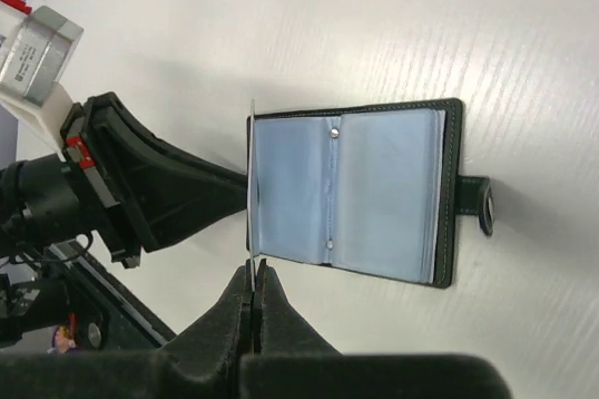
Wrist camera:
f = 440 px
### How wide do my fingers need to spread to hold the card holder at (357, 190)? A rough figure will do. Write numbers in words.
ten centimetres

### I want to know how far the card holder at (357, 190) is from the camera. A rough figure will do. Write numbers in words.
twenty-seven centimetres

